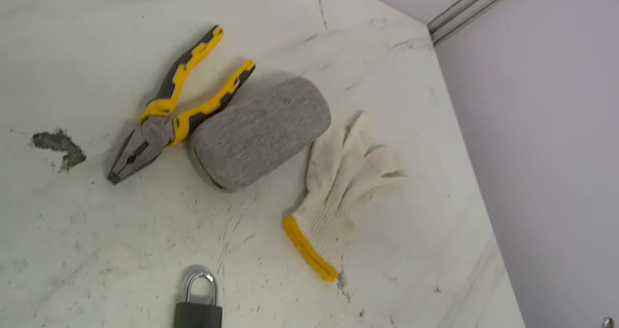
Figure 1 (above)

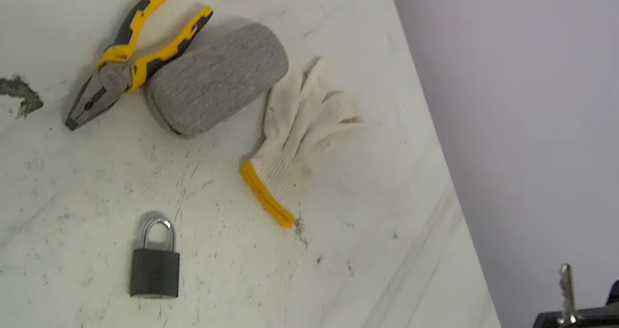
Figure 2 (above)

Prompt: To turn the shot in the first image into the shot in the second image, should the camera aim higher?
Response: no

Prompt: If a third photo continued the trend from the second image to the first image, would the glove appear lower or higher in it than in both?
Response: lower

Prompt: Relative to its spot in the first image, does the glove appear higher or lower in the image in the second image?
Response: higher

